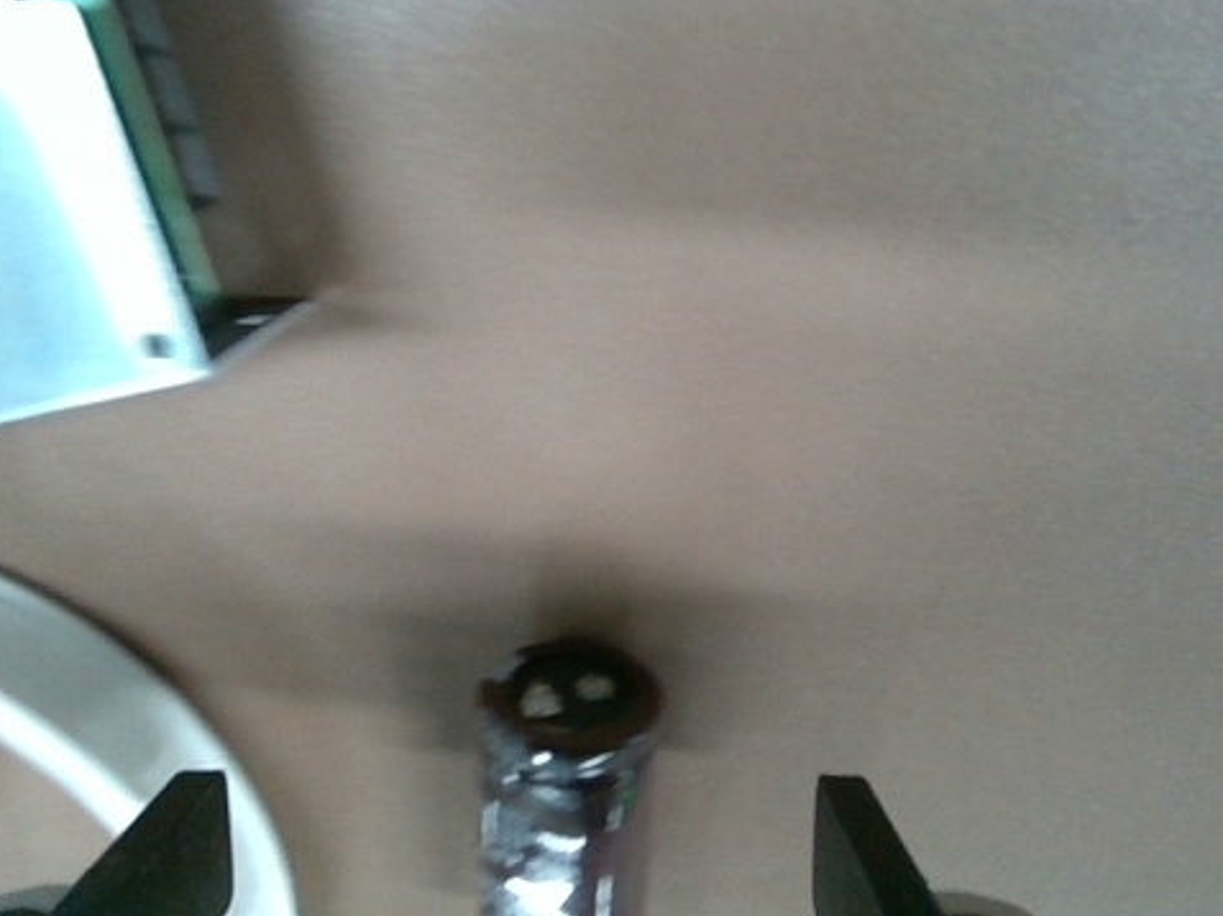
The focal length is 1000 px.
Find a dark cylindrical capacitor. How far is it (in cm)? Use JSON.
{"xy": [571, 710], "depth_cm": 15.6}
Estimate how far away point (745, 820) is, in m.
0.185
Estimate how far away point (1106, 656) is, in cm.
16.5
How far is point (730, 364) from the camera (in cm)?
15.2
